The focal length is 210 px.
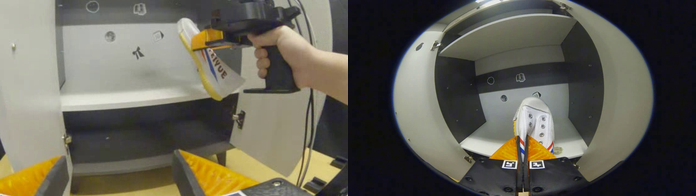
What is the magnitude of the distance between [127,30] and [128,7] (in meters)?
0.081

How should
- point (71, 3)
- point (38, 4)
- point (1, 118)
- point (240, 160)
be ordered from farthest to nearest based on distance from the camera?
point (240, 160)
point (71, 3)
point (38, 4)
point (1, 118)

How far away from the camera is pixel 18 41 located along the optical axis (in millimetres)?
156

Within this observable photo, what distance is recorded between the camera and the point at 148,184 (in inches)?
21.91

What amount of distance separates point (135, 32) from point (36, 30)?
15.42 inches

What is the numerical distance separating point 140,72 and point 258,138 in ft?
1.384

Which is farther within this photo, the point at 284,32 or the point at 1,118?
the point at 284,32

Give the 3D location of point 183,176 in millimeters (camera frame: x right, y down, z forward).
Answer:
(10, 62, 133)

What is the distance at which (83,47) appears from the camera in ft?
1.746

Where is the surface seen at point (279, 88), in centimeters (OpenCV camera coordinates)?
(14.9, -0.6, 25.6)

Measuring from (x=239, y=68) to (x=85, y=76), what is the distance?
0.452 metres

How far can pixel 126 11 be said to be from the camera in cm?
54.2

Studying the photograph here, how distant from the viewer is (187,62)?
2.238ft

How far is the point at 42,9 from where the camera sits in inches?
9.17

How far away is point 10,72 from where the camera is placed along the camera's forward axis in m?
0.142

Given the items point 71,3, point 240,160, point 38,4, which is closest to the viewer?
point 38,4

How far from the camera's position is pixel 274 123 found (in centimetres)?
44.5

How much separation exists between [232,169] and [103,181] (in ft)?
1.325

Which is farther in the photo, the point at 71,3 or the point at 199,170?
the point at 71,3

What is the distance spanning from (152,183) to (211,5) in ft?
2.069

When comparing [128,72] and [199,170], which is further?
[128,72]

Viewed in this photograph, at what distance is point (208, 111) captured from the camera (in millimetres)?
710

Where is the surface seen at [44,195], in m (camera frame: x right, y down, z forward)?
(-0.067, 0.071, 0.089)
